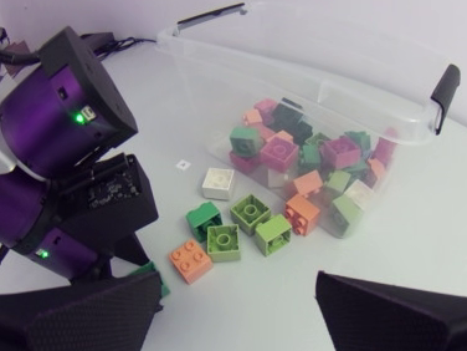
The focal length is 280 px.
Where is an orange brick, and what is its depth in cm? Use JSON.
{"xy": [191, 262], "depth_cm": 26.8}
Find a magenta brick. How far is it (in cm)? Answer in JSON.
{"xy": [280, 151], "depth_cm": 26.5}
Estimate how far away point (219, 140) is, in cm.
34.2
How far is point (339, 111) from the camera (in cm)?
16.1
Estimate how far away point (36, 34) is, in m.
1.137
